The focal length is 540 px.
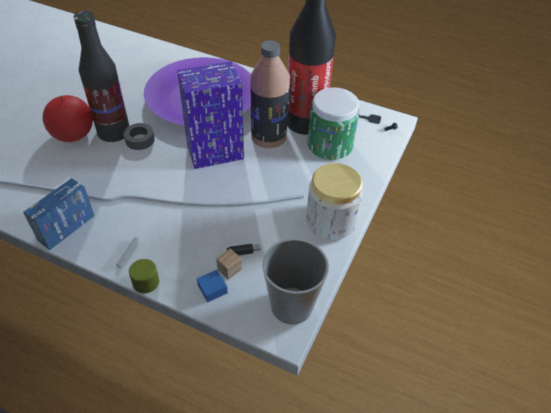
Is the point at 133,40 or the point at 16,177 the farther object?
the point at 133,40

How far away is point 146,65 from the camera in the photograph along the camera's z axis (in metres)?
1.14

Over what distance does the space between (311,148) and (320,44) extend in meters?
0.18

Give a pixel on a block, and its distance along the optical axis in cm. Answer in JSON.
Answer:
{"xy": [212, 286], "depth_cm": 76.4}

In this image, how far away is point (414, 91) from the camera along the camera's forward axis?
2296 mm

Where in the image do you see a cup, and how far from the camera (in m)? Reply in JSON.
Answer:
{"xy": [294, 274], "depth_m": 0.762}

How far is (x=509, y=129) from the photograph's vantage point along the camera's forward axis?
2.15 metres

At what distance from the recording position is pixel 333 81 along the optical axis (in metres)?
2.33

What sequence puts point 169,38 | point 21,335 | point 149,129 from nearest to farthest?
point 149,129, point 21,335, point 169,38

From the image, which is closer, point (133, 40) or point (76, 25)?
point (76, 25)

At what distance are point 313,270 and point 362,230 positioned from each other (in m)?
0.16

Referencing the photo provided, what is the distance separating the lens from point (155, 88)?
1062 mm

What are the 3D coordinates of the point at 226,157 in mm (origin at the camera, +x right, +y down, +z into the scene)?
(-84, -86, 943)

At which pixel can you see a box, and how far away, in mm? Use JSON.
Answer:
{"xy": [59, 213], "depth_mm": 798}

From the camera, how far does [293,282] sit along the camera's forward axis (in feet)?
2.54

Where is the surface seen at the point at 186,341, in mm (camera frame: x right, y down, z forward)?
(-249, 378, 1512)

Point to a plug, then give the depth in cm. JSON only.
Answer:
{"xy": [245, 248], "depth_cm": 81.4}

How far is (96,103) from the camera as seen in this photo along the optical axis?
3.007 ft

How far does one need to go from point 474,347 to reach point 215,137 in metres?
1.04

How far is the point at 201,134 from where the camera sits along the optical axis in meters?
0.89

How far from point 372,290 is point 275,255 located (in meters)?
0.98
